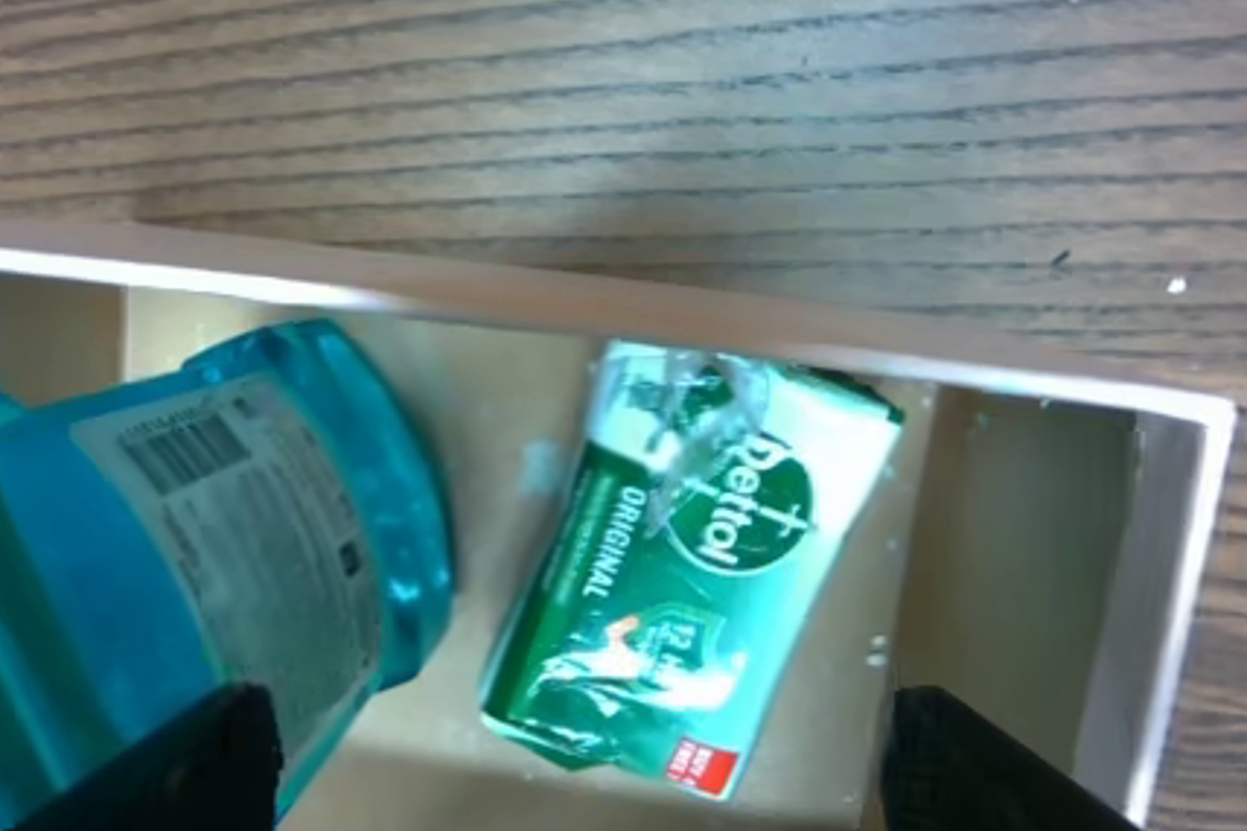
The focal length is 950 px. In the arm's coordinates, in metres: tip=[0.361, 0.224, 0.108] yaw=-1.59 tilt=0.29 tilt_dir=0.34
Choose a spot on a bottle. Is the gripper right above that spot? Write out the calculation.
Bottle: pixel (80, 602)
Going straight down, the gripper lands at: (614, 508)
Error right in the image ≈ -0.054 m
Error up in the image ≈ 0.010 m (measured parallel to the ground, though from here the point appears below the landing spot)
Image right, in the arm's axes = (cos(yaw), sin(yaw)) = (cos(-1.59), sin(-1.59)) = (-0.019, -1.000)
Image up, in the arm's axes = (-sin(yaw), cos(yaw)) = (1.000, -0.019)
Move = error right × image right + error up × image up = -0.054 × (-0.019, -1.000) + 0.010 × (1.000, -0.019) = (0.011, 0.054) m
Target = tip + move = (0.361, 0.224) + (0.011, 0.054) = (0.372, 0.278) m
Length of the move = √(0.011² + 0.054²) = 0.055 m
Lined up (within 0.02 m)? 0.055 ≥ 0.02, so no
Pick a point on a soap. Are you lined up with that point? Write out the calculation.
Soap: pixel (686, 572)
Going straight down, the gripper lands at: (614, 508)
Error right in the image ≈ 0.014 m
Error up in the image ≈ -0.012 m
Image right, in the arm's axes = (cos(yaw), sin(yaw)) = (cos(-1.59), sin(-1.59)) = (-0.019, -1.000)
Image up, in the arm's axes = (-sin(yaw), cos(yaw)) = (1.000, -0.019)
Move = error right × image right + error up × image up = 0.014 × (-0.019, -1.000) + (-0.012) × (1.000, -0.019) = (-0.012, -0.014) m
Target = tip + move = (0.361, 0.224) + (-0.012, -0.014) = (0.349, 0.210) m
Length of the move = √((-0.012)² + (-0.014)²) = 0.018 m
Lined up (within 0.02 m)? 0.018 < 0.02, so yes
